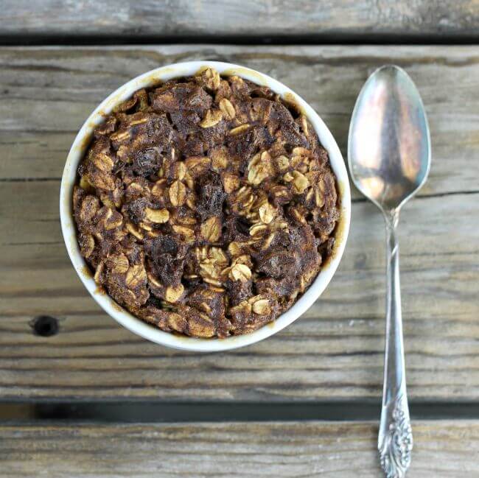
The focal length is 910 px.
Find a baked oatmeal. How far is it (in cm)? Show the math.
Location: (205, 205)
Opposite edges: (102, 124), (307, 285)
Size in pixels = √((307 − 102)² + (285 − 124)²) = 261 px
Actual size ≈ 8.5 cm
Distance from the camera = focal length × actual size / size in pixels = 910 × 8.5 / 261 = 29.6 cm
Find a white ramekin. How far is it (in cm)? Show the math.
Location: (110, 302)
Opposite edges: (84, 125), (318, 295)
Size in pixels = √((318 − 84)² + (295 − 125)²) = 289 px
Actual size ≈ 9.6 cm
Distance from the camera = focal length × actual size / size in pixels = 910 × 9.6 / 289 = 30.2 cm
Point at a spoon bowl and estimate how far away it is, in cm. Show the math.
Location: (389, 138)
Opposite edges: (387, 209), (389, 65)
Size in pixels = √((389 − 387)² + (209 − 65)²) = 144 px
Actual size ≈ 5.5 cm
Distance from the camera = focal length × actual size / size in pixels = 910 × 5.5 / 144 = 34.8 cm
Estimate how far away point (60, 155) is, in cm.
34.8
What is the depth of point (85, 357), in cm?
35.0
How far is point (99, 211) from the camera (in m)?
0.29
